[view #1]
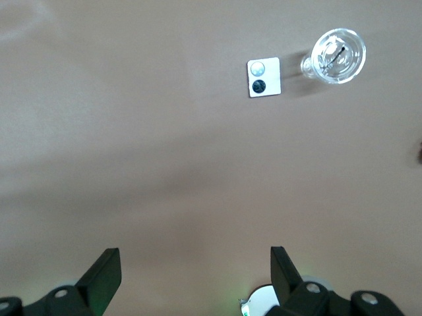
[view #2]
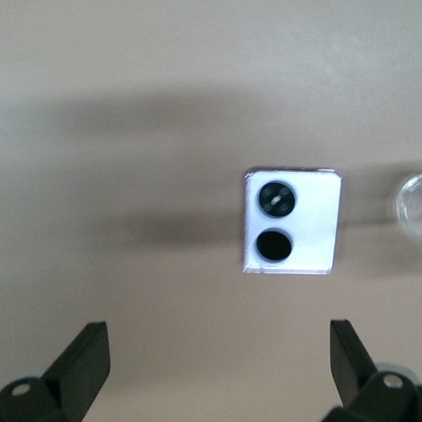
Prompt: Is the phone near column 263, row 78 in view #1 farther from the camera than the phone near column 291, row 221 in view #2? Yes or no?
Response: Yes

